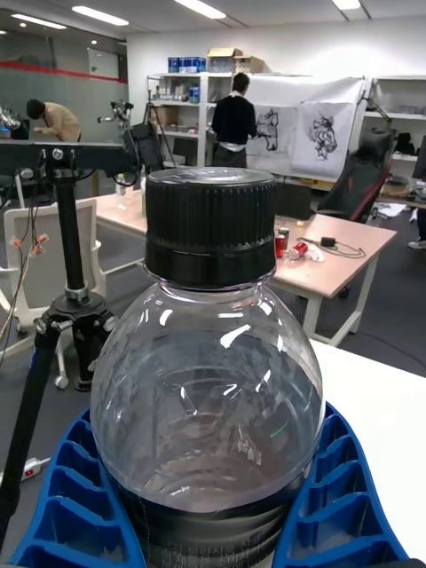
Distance, pixel (411,335) to pixel (41,79), in m? -> 7.39
Which of pixel (109,65) or pixel (59,161) is the shorter distance from the camera? -> pixel (59,161)
What distance is pixel (411,335) from the camera at, in m? -> 2.43
Does the gap between the lens and pixel (41,79) exceed 10 metres? -> No.
Camera distance of pixel (84,27), in m? -> 6.60
Let me know the depth of pixel (206,103). Answer in m. -> 6.71
What is the distance between the camera and pixel (34,116), in m? -> 5.10
